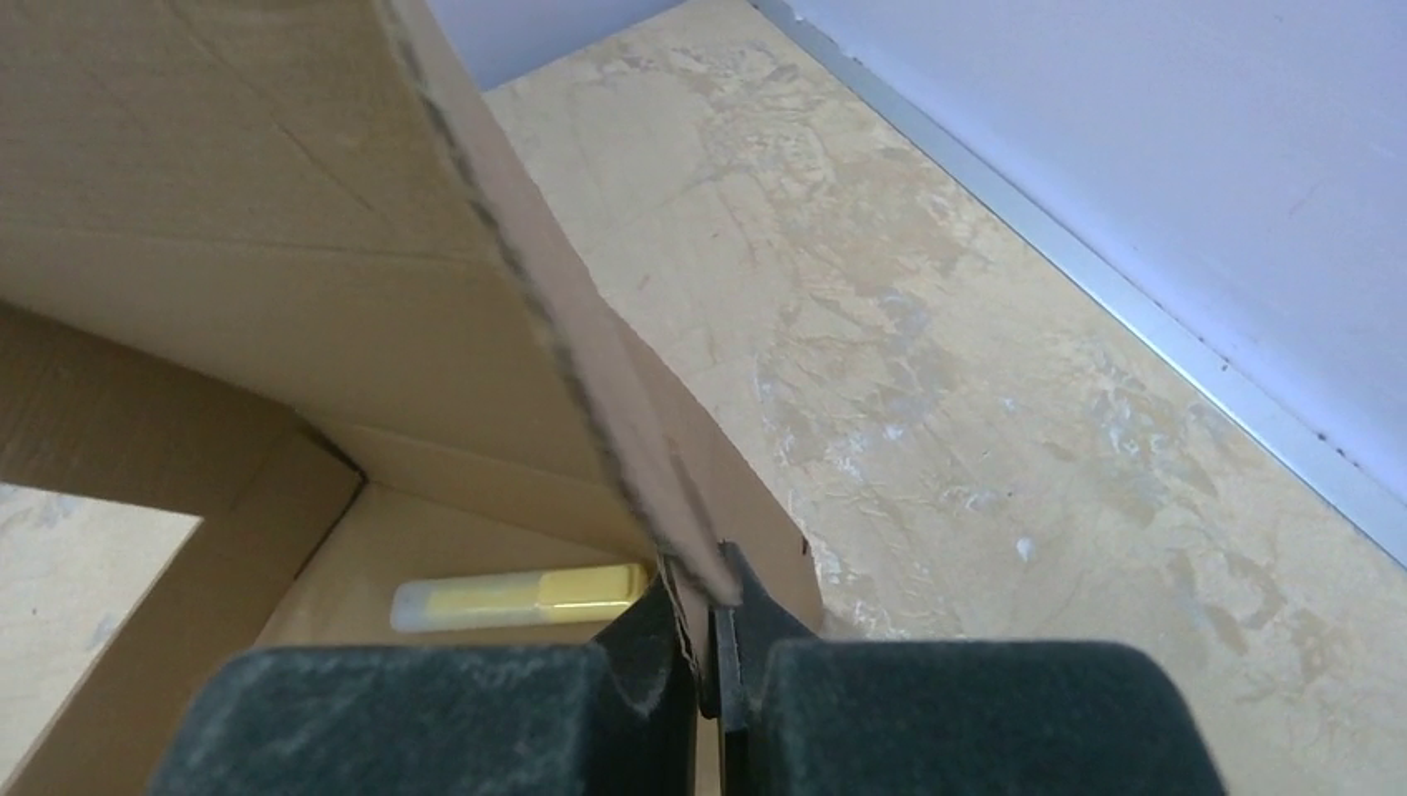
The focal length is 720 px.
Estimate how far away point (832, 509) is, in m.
0.322
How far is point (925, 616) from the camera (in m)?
0.289
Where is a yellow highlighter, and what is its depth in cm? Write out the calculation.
Location: (555, 596)
Edge pixels: (517, 572), (521, 625)
Size in pixels = √((521 - 517)² + (625 - 572)²) = 53 px
True size ≈ 2.2 cm
Depth = focal length × true size / size in pixels = 720 × 2.2 / 53 = 29.9 cm
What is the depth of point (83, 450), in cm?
23.3
